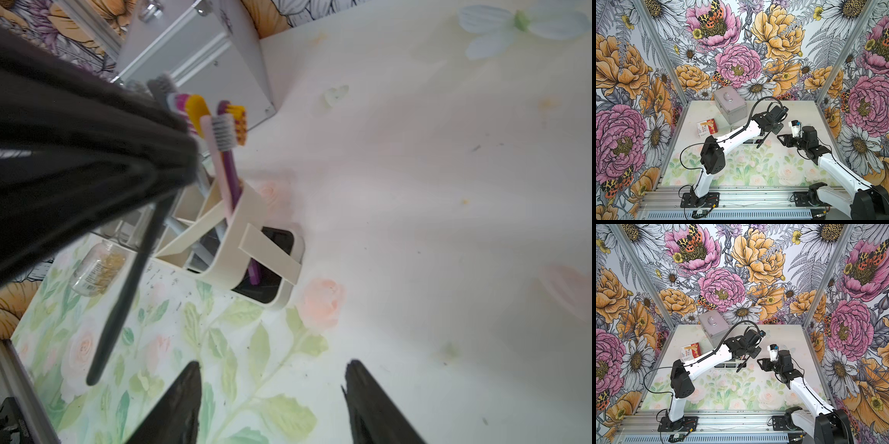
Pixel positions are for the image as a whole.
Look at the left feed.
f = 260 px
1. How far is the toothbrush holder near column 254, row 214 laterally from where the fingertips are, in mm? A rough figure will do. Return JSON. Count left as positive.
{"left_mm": 17}
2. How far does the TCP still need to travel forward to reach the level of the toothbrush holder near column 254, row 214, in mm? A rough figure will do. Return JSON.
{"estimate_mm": 127}
